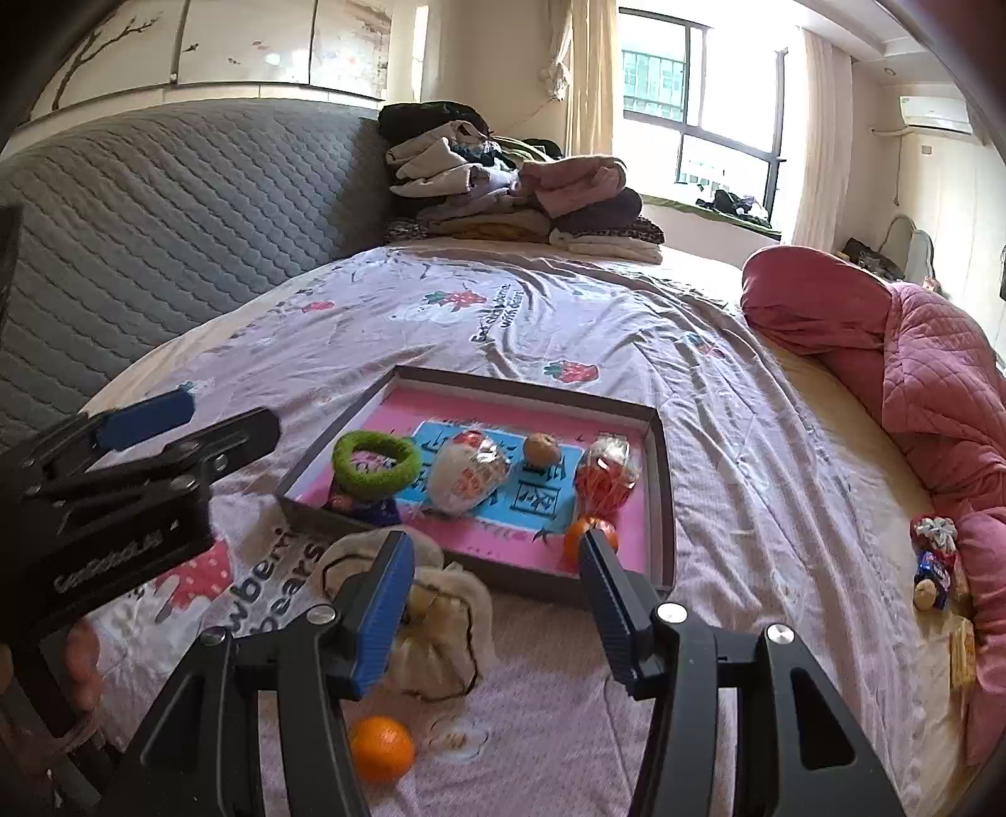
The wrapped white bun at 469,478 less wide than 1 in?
No.
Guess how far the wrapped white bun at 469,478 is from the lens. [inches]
10.9 in.
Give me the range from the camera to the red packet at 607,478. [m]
0.278 m.
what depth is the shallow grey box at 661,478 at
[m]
0.316 m.
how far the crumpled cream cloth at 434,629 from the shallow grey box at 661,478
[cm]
22.6 cm.
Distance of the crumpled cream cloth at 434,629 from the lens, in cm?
19.7 cm.
